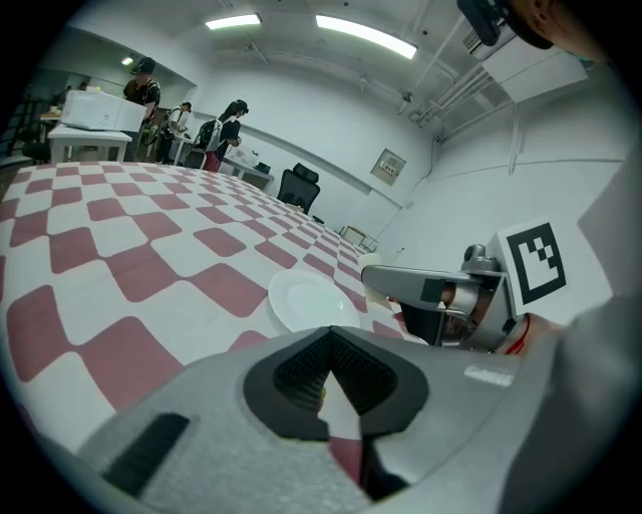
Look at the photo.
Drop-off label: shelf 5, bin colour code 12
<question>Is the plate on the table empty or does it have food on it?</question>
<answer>The plate looks empty.</answer>
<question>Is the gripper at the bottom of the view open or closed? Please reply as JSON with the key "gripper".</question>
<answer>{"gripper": "closed"}</answer>
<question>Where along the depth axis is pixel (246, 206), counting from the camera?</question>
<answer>The camera is separated from pixel (246, 206) by 0.46 metres.</answer>
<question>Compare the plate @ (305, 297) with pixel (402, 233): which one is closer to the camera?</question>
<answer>Of pixel (402, 233) and the plate @ (305, 297), the one nearer the lens is the plate @ (305, 297).</answer>
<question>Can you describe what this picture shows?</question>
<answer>A fisheye view over a gripper shows a white plate on a table with a red and white checkered cloth, with another gripper device bearing a black and white marker to the right and people standing in the background of a white-walled room.</answer>
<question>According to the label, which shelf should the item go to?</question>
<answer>The item should go to shelf 5.</answer>
